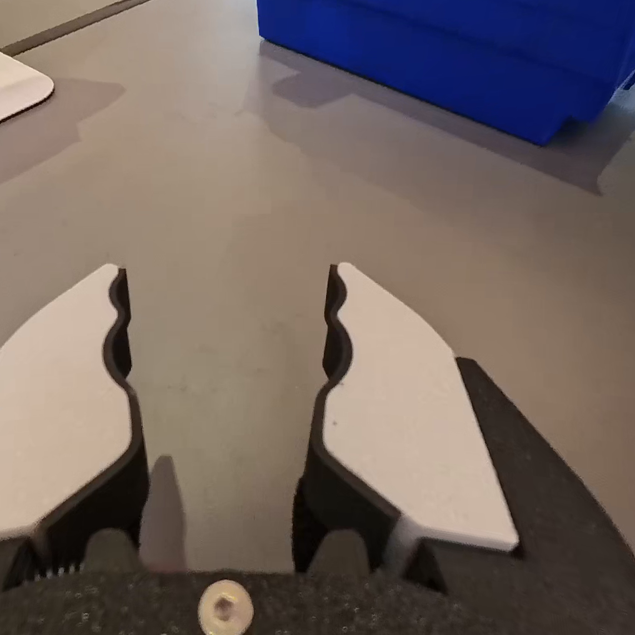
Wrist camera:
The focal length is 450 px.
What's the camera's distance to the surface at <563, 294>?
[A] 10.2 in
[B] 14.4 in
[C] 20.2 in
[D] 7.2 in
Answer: A
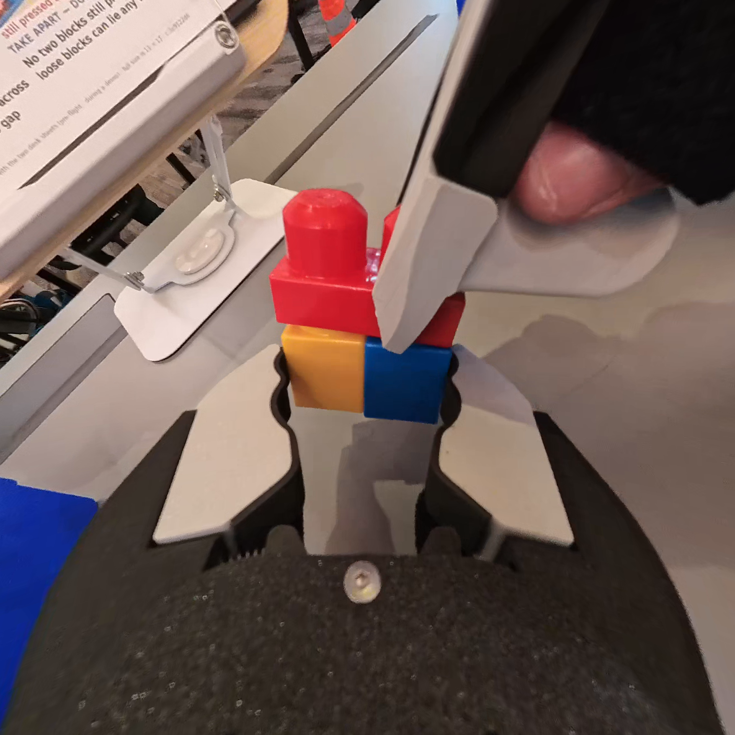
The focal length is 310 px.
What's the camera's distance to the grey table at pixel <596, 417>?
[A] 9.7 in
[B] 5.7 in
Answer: B
